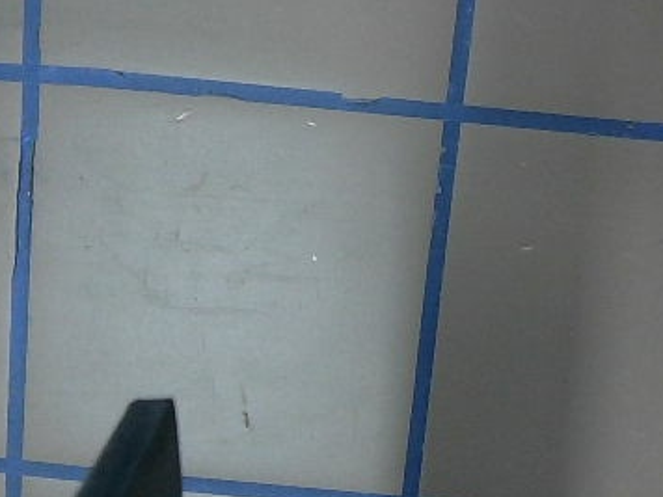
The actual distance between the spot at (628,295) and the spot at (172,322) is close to 26.7 cm.
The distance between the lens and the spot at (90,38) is 49.1 cm.
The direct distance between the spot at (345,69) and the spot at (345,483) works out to 24.7 cm.
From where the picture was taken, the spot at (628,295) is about 50.1 cm away.
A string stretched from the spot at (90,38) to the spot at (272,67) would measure 10.4 cm.
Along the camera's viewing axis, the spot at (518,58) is 47.8 cm out.
